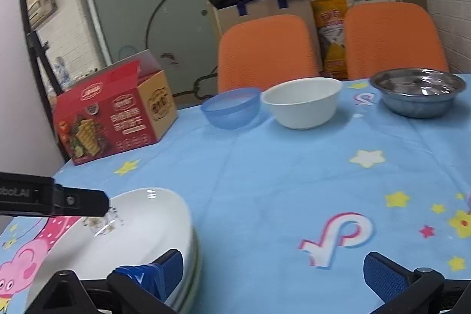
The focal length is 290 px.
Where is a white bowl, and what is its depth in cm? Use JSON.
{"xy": [302, 103], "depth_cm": 34.2}
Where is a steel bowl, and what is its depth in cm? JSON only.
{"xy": [412, 96], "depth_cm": 31.9}
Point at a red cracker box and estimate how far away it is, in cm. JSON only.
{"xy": [118, 110], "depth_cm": 43.4}
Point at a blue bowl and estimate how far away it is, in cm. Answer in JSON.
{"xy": [230, 110], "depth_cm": 40.1}
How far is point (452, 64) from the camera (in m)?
1.005
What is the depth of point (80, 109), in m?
0.428
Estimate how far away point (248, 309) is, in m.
0.180
